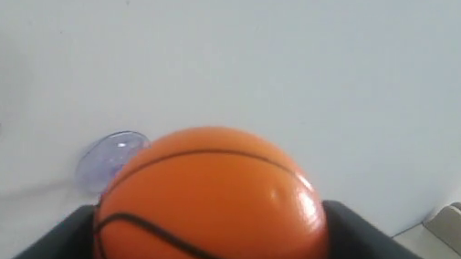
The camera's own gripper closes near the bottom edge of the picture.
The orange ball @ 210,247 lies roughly 26 millimeters from the fingertips.
